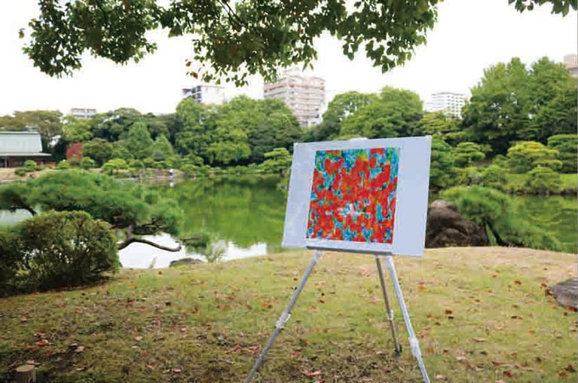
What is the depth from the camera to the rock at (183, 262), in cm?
543.8
